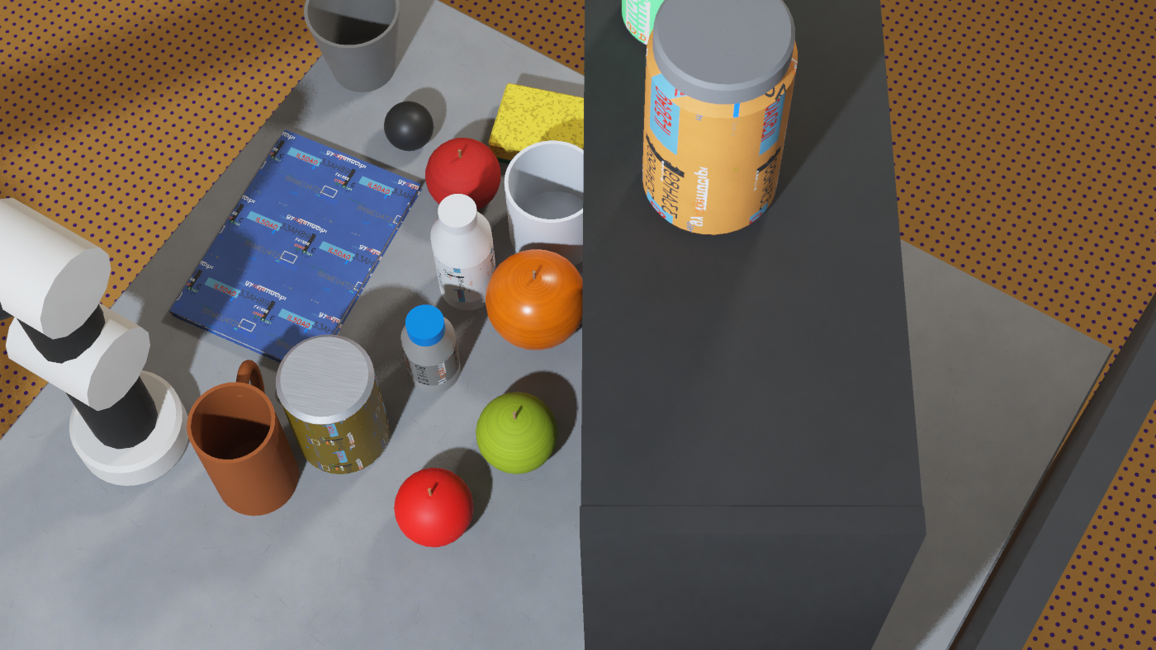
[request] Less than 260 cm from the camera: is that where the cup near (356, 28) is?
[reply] Yes.
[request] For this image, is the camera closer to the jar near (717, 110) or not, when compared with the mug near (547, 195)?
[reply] Yes.
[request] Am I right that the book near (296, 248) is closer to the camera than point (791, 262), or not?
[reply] No.
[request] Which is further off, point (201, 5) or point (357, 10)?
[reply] Point (201, 5).
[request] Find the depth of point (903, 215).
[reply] 244 cm.
